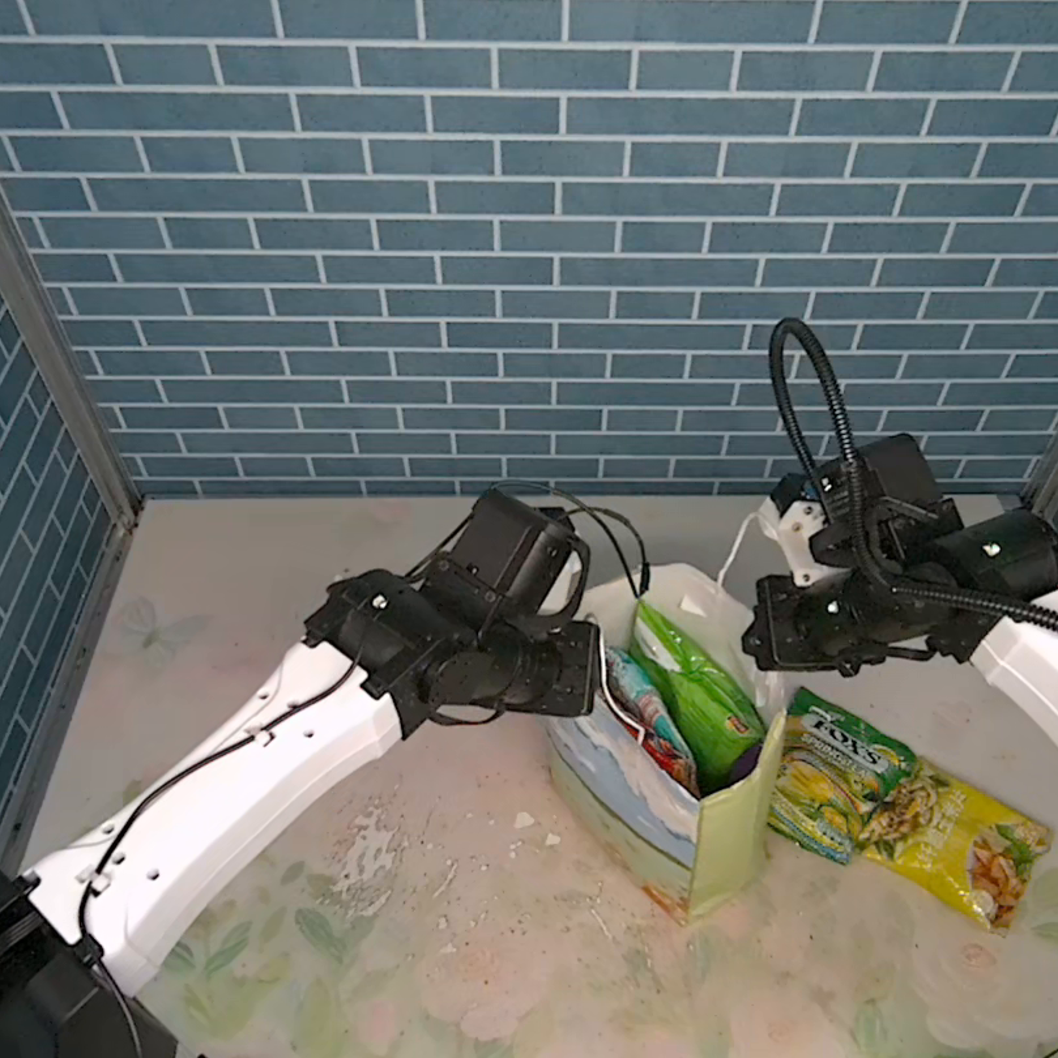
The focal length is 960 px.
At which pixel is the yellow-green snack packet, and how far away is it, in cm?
(930, 827), 91.2 cm
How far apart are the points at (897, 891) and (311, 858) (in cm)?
56.1
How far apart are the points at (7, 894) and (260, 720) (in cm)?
13.0
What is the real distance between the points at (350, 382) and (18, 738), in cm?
53.9
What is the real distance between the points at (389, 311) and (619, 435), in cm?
31.7
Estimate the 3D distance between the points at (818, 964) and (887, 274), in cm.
70.3
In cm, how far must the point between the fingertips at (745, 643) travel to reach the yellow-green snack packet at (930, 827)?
29.9
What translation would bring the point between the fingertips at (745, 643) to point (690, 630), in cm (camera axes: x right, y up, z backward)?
-3.3, 0.7, -7.8
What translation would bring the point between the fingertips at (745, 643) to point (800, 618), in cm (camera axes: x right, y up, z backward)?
1.7, 2.4, 10.5
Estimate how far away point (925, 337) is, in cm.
108.4
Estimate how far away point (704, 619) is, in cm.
84.4
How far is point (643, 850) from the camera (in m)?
0.805
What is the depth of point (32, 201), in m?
0.956
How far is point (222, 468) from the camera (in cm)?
123.4
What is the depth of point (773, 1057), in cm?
81.8
